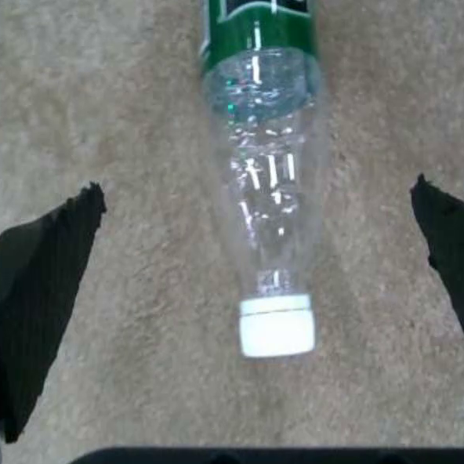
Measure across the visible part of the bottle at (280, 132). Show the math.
Physical span ≈ 5.5 cm
Edges: (211, 139), (325, 129)
Apparent span = √((325 - 211)² + (139 - 129)²) = 114 px
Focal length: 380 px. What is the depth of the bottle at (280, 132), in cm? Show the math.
Depth = focal length · physical span / apparent span = 380 · 5.5 / 114 = 18.3 cm
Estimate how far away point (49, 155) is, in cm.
21.8
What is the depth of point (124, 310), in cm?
20.0
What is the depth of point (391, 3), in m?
0.24
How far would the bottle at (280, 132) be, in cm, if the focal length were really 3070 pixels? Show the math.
Depth = focal length · physical span / apparent span = 3070 · 5.5 / 114 = 148.1 cm
